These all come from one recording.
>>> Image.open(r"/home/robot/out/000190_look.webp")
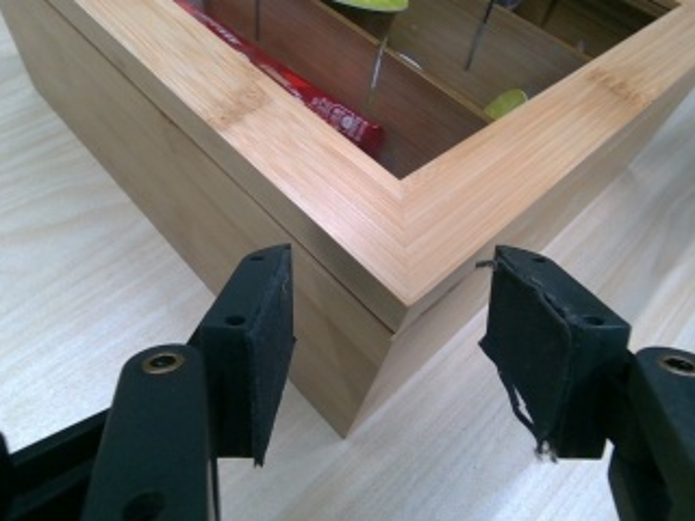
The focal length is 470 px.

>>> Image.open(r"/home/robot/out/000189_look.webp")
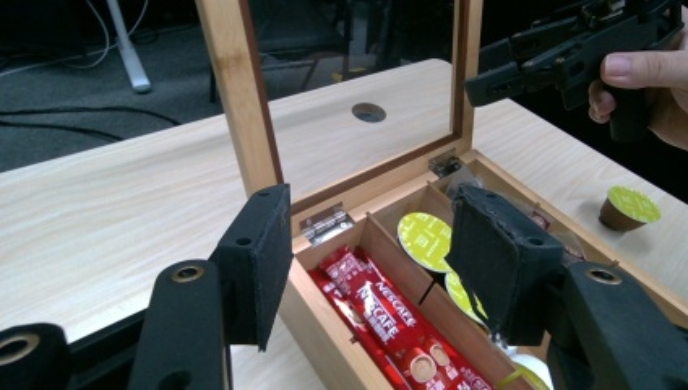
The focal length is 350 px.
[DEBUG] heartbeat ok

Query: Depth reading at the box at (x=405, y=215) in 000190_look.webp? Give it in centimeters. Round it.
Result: 10 cm
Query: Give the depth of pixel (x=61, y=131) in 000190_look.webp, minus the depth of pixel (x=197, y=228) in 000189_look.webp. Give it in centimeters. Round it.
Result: -11 cm
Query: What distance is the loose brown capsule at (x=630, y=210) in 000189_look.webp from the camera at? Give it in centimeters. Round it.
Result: 37 cm
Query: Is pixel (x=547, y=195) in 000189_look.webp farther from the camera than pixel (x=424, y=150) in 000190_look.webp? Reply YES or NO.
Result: YES
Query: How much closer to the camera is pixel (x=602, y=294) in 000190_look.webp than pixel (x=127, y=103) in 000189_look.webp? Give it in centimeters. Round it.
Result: 122 cm
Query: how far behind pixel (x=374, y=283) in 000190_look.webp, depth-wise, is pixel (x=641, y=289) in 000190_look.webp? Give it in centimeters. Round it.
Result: 12 cm
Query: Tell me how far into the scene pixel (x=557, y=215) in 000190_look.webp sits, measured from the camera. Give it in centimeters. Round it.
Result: 16 cm
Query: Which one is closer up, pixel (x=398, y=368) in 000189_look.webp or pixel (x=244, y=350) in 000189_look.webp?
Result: Pixel (x=398, y=368) in 000189_look.webp
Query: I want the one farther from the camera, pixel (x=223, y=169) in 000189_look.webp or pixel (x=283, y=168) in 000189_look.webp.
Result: Pixel (x=223, y=169) in 000189_look.webp
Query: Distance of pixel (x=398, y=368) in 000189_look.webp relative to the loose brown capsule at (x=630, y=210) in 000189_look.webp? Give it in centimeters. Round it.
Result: 33 cm
